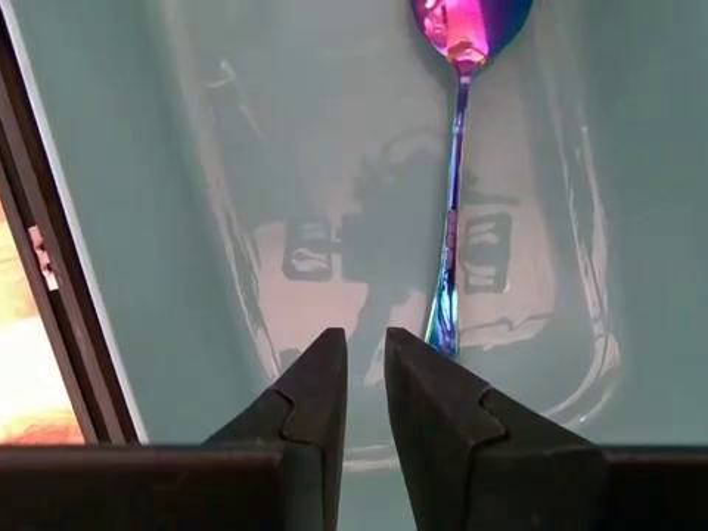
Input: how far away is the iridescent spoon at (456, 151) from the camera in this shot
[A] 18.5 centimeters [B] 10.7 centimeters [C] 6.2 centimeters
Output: [A]
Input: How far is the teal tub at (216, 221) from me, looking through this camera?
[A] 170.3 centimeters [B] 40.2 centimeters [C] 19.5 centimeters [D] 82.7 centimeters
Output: [C]
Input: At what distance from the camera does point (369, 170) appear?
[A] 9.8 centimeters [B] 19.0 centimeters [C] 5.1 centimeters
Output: [B]
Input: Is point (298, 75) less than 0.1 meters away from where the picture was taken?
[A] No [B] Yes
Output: [A]
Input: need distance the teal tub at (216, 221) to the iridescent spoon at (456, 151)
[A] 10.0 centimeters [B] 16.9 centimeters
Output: [A]
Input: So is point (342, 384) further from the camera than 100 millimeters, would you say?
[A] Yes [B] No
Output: [B]
